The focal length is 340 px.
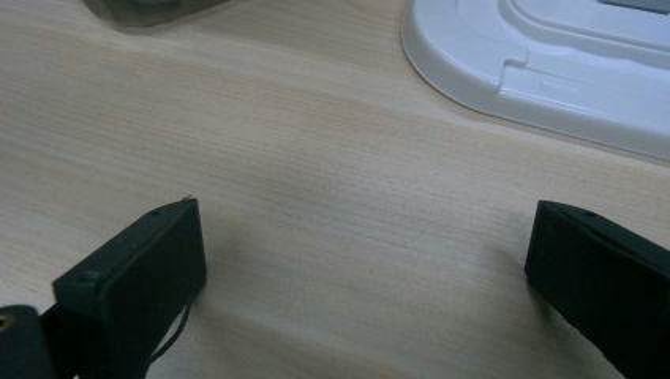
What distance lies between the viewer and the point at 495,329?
0.090 meters

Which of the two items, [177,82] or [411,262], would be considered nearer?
[411,262]

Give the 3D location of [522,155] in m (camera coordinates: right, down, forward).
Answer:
(0.064, -0.011, 0.116)

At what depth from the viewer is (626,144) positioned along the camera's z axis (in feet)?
0.377

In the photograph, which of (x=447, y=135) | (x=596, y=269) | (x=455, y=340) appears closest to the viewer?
(x=596, y=269)

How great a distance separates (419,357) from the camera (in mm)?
87

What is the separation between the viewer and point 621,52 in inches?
4.94

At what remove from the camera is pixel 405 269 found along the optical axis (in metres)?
0.098

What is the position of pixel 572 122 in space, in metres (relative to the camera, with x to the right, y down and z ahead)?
(0.081, -0.023, 0.115)

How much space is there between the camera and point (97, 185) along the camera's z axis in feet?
0.360

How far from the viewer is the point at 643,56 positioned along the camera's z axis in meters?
0.125

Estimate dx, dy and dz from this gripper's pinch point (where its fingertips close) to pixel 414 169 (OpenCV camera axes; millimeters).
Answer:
(18, -13, 1)

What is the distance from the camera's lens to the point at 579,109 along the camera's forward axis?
11.3 cm

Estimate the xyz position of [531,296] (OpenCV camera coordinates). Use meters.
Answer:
(0.054, 0.030, 0.094)

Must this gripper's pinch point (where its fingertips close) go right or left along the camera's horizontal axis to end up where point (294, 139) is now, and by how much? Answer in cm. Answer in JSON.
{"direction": "left", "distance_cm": 2.2}

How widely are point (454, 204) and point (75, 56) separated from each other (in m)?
0.156

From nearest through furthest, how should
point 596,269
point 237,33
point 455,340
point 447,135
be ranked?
point 596,269
point 455,340
point 447,135
point 237,33

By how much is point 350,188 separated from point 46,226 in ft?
0.306

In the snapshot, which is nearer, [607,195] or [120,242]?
[120,242]

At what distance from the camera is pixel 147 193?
109mm

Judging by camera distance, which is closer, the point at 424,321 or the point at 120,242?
the point at 120,242

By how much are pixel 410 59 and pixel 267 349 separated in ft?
0.369

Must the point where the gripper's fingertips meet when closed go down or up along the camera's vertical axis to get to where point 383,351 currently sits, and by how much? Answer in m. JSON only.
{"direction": "down", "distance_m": 0.035}

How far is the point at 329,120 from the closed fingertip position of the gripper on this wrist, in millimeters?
34

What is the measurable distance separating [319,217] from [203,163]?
0.044 meters

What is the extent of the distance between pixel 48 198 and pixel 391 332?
11.2 cm

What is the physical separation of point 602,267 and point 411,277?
46 mm
